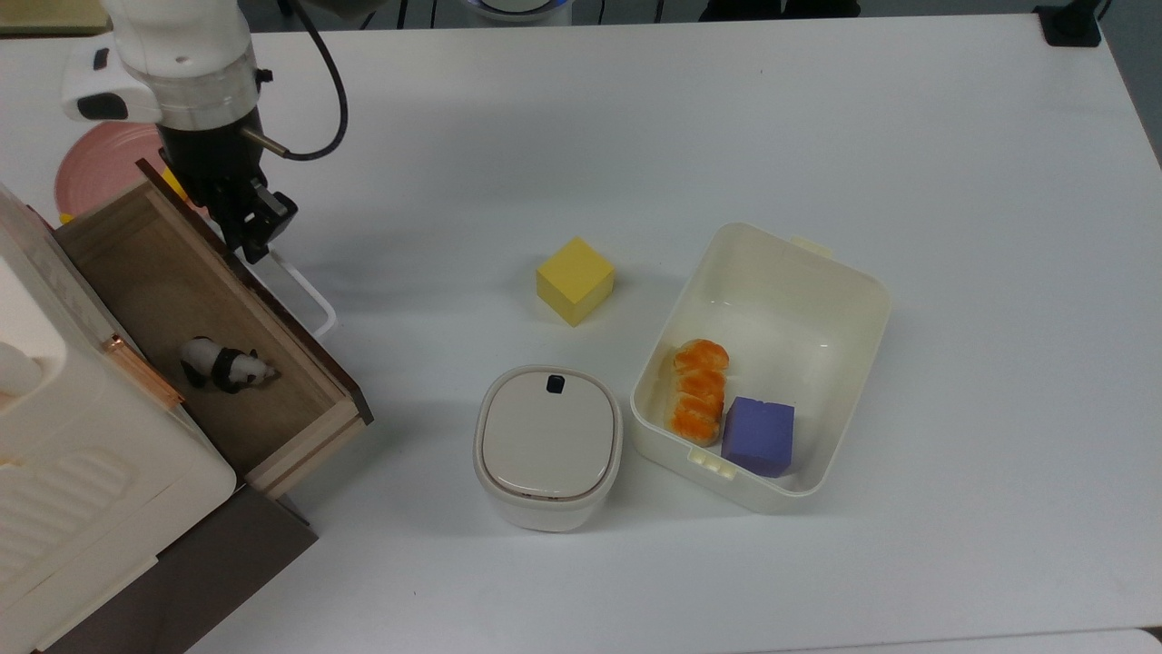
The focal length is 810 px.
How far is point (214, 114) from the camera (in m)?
0.572
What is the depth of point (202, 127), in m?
0.577
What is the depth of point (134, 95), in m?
0.552
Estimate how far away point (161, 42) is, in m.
0.520
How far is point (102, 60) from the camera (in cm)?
56.0
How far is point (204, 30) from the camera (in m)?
0.525
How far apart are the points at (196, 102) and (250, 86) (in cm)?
4.1
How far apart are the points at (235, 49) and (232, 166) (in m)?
0.102
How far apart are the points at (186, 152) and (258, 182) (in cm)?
6.4
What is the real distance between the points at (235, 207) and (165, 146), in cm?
7.6
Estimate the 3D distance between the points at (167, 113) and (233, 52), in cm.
6.5
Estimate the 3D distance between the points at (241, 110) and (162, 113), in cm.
5.2
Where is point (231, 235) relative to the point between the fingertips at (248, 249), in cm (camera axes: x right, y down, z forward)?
-1.0, -1.1, -1.4
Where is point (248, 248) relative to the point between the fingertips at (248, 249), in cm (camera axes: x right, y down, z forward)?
1.1, 0.2, -2.6
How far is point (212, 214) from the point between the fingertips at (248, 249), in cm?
5.1
